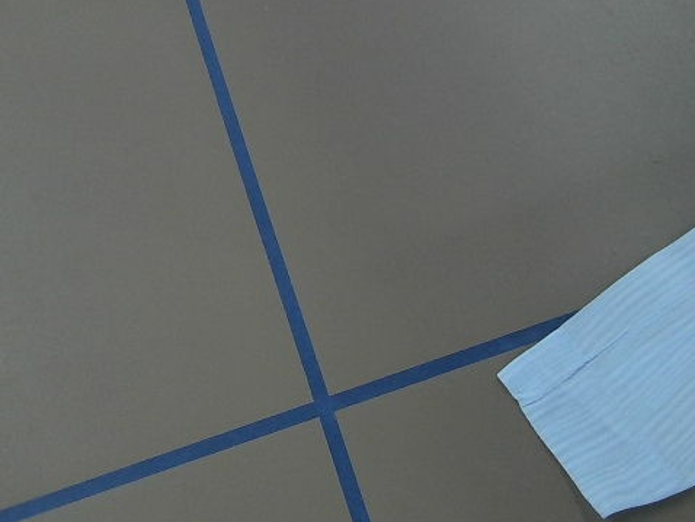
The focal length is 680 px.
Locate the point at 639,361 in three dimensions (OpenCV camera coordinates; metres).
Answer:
(0.176, 0.061, 0.412)

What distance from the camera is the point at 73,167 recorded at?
1.581ft

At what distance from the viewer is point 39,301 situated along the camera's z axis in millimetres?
451

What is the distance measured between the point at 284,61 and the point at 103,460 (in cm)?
30.2

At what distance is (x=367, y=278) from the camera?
1.449ft

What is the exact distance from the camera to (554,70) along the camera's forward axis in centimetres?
48.2

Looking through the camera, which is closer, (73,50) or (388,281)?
(388,281)

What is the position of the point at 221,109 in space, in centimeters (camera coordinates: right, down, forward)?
(-9.1, -10.9, 48.9)

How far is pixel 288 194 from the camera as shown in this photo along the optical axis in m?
0.465

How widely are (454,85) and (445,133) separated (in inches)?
1.51

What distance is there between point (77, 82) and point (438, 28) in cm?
27.0

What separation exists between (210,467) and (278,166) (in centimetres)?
20.6

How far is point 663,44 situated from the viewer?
48.3 centimetres

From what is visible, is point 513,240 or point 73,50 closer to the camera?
point 513,240

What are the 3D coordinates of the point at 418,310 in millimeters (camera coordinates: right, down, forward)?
(45, 32, 433)

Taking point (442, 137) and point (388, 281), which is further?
point (442, 137)

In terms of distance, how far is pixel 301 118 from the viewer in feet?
1.583

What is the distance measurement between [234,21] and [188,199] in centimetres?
14.7

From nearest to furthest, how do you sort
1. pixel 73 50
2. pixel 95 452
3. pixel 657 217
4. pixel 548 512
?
pixel 548 512
pixel 95 452
pixel 657 217
pixel 73 50

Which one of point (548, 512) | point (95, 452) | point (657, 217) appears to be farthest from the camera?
point (657, 217)

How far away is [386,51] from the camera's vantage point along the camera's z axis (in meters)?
0.495

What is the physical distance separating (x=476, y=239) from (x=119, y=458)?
10.48 inches

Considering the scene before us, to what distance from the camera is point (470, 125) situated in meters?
0.472
